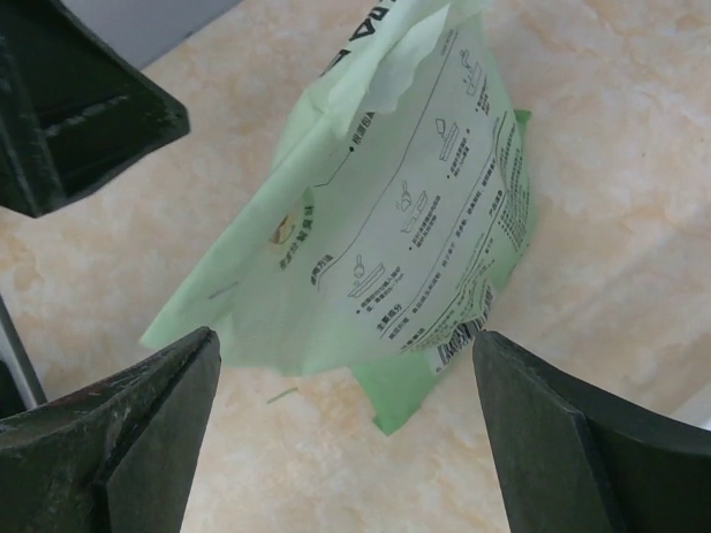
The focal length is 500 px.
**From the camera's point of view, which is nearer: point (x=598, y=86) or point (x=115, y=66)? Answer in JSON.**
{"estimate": "point (x=115, y=66)"}

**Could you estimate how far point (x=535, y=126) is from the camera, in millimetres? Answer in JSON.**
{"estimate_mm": 396}

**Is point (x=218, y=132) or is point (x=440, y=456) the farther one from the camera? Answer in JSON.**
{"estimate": "point (x=218, y=132)"}

